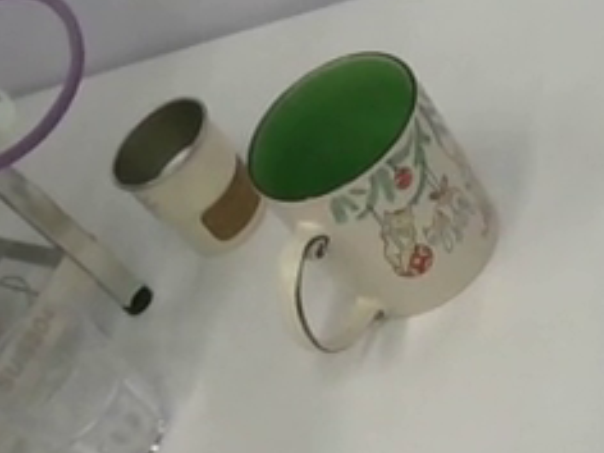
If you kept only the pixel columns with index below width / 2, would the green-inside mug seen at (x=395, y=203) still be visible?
no
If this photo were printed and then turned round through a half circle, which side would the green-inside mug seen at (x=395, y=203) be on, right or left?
left
